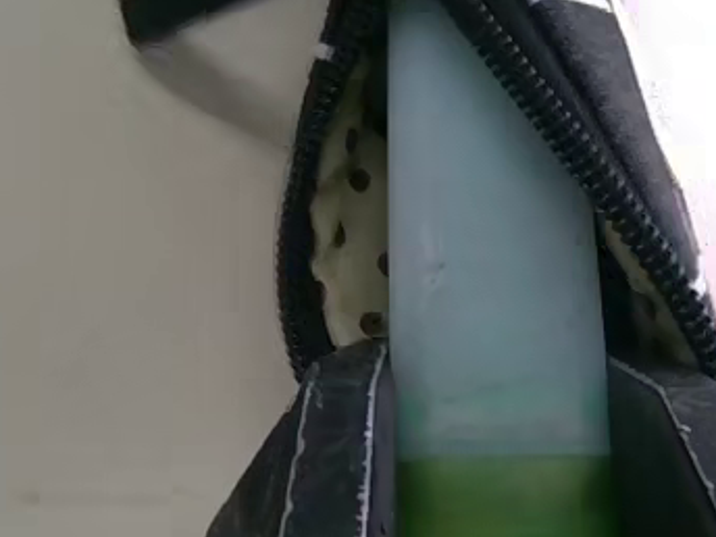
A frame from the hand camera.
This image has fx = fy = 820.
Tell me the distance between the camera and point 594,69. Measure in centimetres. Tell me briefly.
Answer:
Close to 8.4 centimeters.
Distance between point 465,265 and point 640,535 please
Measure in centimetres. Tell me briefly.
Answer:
Straight line: 3.2 centimeters.
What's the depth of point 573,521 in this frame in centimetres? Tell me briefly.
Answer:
Maybe 8.0 centimeters.
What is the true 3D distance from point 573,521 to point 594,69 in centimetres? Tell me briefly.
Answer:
Estimated: 4.6 centimeters.
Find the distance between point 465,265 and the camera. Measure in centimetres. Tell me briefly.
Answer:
8.8 centimeters.
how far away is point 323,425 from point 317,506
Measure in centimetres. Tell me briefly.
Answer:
~1.2 centimeters
